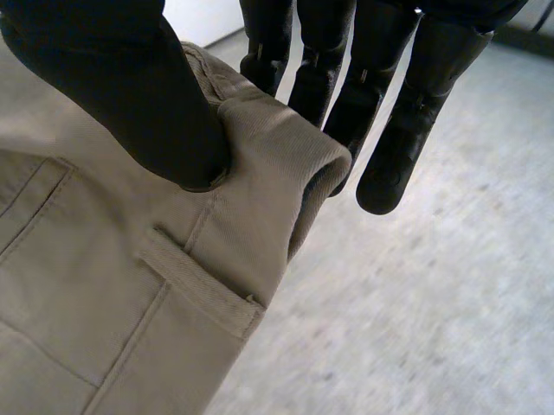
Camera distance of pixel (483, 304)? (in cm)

around 53.0cm

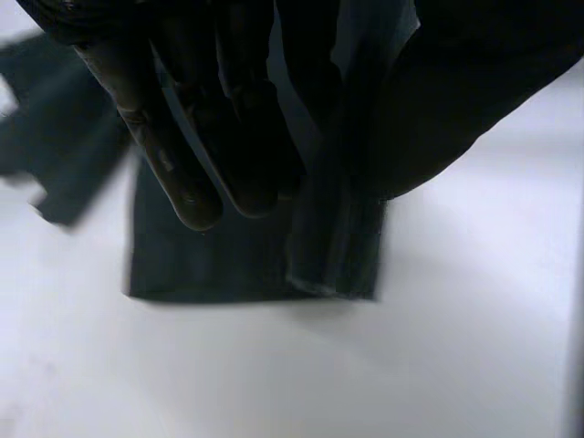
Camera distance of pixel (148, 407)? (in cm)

around 23.1cm

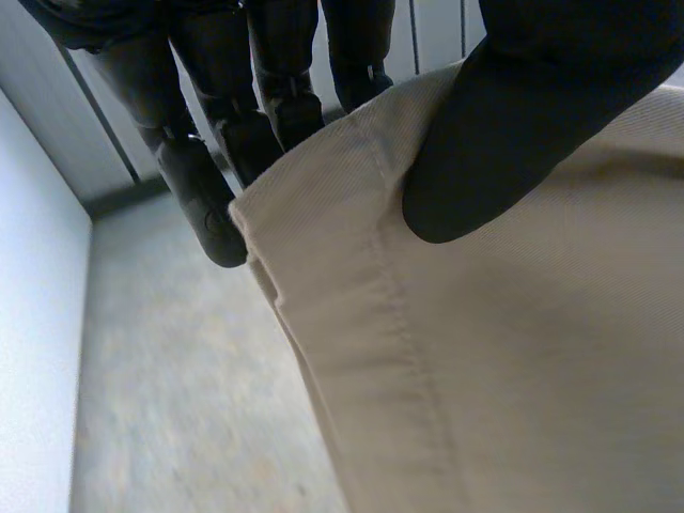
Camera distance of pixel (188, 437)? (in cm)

around 61.2cm

